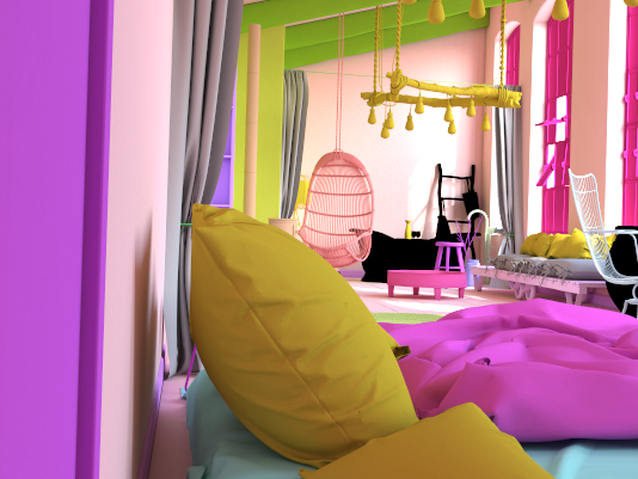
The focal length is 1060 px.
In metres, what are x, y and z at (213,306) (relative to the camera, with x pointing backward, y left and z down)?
(-2.34, 0.23, 0.15)

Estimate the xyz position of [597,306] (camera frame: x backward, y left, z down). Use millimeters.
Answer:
(-11034, -2931, 703)

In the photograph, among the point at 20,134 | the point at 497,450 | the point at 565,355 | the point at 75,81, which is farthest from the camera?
the point at 565,355

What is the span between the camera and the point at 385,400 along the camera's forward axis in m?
2.44

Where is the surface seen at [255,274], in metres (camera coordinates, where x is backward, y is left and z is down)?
(-2.31, 0.14, 0.07)

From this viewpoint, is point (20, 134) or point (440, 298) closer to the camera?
point (20, 134)

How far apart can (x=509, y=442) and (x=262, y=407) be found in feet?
1.88

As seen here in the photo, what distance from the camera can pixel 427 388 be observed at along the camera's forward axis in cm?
285

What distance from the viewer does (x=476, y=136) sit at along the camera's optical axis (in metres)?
16.0

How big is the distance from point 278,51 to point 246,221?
9756mm

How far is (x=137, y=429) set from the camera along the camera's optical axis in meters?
2.70

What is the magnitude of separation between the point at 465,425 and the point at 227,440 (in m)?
0.71

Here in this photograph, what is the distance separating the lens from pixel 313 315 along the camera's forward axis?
2390mm

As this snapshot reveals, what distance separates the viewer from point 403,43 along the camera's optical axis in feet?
51.2

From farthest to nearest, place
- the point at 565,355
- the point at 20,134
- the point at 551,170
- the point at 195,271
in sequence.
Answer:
the point at 551,170, the point at 565,355, the point at 195,271, the point at 20,134

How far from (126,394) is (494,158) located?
13.8m

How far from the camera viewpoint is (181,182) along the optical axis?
5.42 metres

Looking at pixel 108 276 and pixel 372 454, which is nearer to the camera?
pixel 108 276

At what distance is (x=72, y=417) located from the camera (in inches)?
49.0

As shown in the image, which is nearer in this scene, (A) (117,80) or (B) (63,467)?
(B) (63,467)

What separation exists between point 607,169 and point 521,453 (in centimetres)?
944

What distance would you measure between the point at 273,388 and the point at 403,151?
13605 mm

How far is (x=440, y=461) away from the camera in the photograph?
214 cm
